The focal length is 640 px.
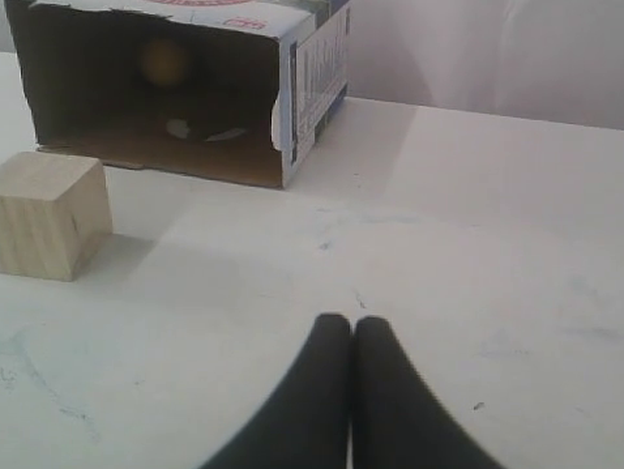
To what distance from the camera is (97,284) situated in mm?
453

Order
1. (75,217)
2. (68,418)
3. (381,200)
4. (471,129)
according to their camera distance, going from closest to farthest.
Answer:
(68,418) → (75,217) → (381,200) → (471,129)

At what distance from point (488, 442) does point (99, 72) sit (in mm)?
516

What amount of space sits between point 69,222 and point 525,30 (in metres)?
0.528

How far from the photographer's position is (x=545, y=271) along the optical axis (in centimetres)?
46.2

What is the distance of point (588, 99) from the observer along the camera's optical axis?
726 millimetres

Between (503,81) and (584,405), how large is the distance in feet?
1.569

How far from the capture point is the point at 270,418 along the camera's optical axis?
0.084 metres

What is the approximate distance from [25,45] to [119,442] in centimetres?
37.5

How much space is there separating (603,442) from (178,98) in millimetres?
557

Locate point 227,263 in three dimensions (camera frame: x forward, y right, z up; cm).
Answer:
(47.3, -6.1, -2.0)

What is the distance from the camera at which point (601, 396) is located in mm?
363

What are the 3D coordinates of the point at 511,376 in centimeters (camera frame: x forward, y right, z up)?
(37.6, 11.6, -8.2)

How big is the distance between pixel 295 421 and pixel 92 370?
0.329m

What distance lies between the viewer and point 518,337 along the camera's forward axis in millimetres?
404

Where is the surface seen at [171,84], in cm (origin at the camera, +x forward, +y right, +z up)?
(73.6, -16.0, 17.2)

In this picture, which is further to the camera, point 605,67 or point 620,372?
point 605,67

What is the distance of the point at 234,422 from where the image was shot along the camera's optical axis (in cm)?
35.1

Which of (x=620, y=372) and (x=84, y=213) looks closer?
(x=620, y=372)

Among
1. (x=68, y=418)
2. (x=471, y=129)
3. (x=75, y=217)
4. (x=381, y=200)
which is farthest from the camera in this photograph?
(x=471, y=129)

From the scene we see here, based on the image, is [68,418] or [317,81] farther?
[317,81]

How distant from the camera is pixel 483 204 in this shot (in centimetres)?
54.3

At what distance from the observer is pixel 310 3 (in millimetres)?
580
